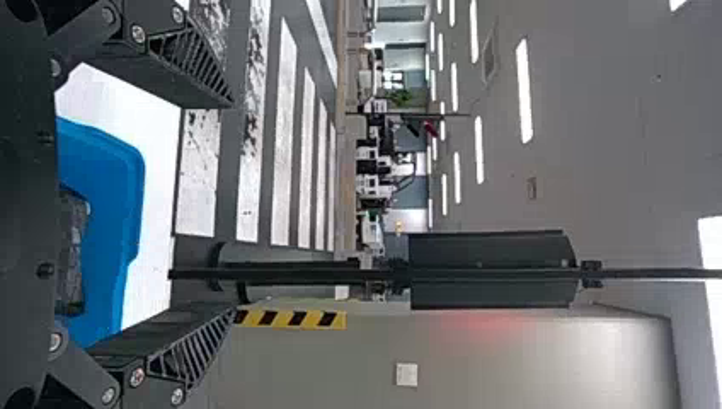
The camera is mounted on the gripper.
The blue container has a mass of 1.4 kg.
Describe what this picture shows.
A sideways view from a robot's gripper shows its black fingers around a blue container on a white surface, with a large indoor space with a striped floor and ceiling lights beyond.

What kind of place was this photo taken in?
It was taken in a large indoor workspace, such as a lab or office, with rows of ceiling lights.

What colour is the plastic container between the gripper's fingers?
The container is blue.

Please identify which of the spot seen at (72, 251) and the spot at pixel (625, 358) is nearest the camera.
the spot seen at (72, 251)

Measure the straight-line distance from the spot seen at (72, 251) to the spot at pixel (275, 346).
around 222 cm

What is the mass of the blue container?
1.4 kg

